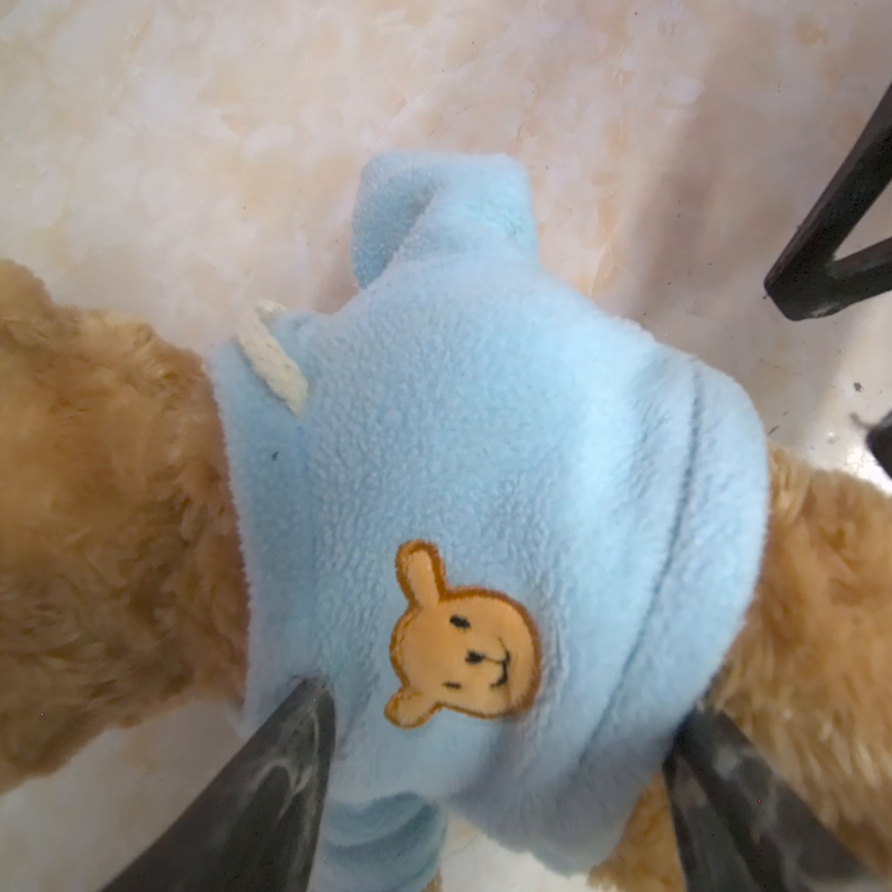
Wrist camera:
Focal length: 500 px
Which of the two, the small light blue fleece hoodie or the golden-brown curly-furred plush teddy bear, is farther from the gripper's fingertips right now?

the golden-brown curly-furred plush teddy bear

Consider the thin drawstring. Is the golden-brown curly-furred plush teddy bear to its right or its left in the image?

left

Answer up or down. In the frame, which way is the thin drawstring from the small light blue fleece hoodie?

up

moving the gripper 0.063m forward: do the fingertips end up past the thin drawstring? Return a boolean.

true

